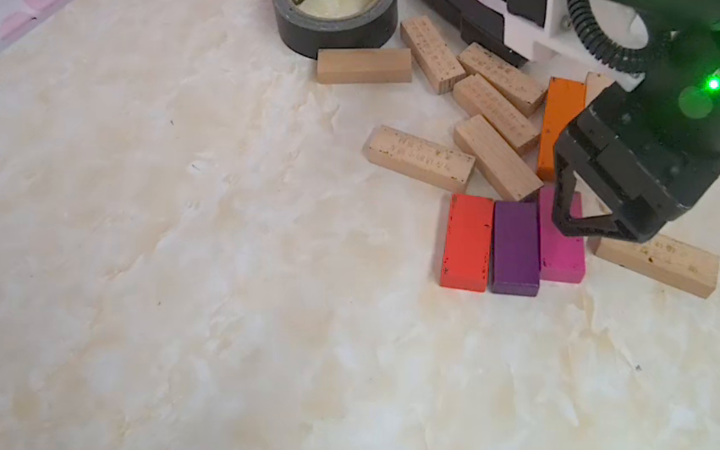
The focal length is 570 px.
- Judging by depth only, is the point at x=190, y=14 nearer to the viewer than the point at x=363, y=307?
- No.
- Depth-wise, which is further back, the point at x=24, y=439 or the point at x=74, y=72?
- The point at x=74, y=72.
- What's nearer the camera in this picture, the point at x=57, y=13 or the point at x=189, y=336?
- The point at x=189, y=336.
- The point at x=557, y=319 is less than 800 mm from camera, true?
- Yes.
